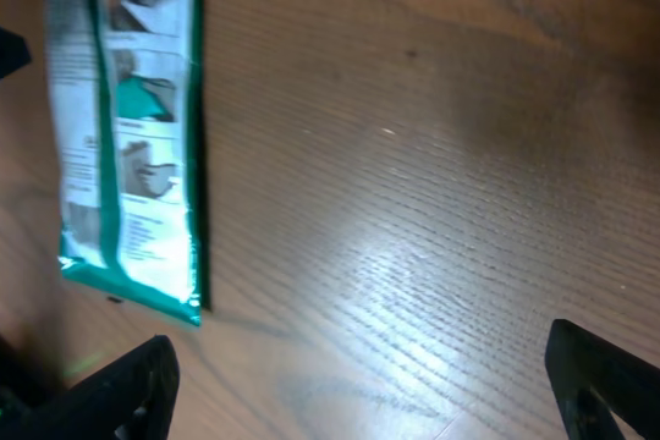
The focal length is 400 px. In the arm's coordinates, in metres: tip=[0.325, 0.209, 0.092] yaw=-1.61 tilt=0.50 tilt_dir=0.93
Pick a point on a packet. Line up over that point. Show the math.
Packet: at (124, 43)
Spot straight below the gripper: (442, 261)
Error right in the picture ≈ -0.177 m
Error up in the picture ≈ 0.111 m
Picture right, in the arm's axes = (cos(yaw), sin(yaw)) = (cos(-1.61), sin(-1.61)) = (-0.039, -0.999)
Picture up, in the arm's axes = (-sin(yaw), cos(yaw)) = (0.999, -0.039)
Move = error right · picture right + error up · picture up = -0.177 · (-0.039, -0.999) + 0.111 · (0.999, -0.039) = (0.118, 0.172) m
Target = tip + move = (0.325, 0.209) + (0.118, 0.172) = (0.443, 0.381) m
Length of the move = √(0.118² + 0.172²) = 0.209 m
Lined up before moving (within 0.02 m)? 0.209 ≥ 0.02, so no
